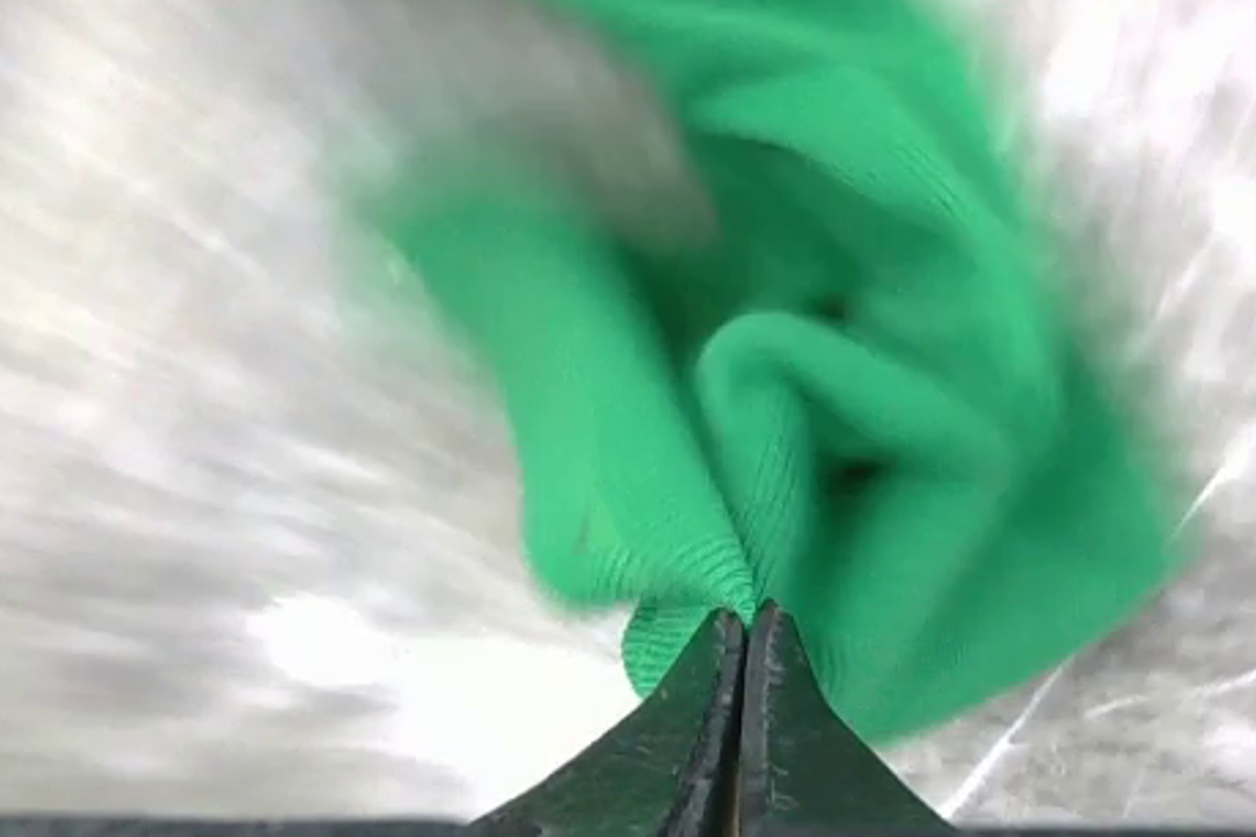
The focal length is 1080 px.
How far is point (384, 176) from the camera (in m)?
0.316
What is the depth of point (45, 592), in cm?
32.1
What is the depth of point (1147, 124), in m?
0.289
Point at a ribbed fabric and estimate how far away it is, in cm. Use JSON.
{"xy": [835, 414], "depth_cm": 25.6}
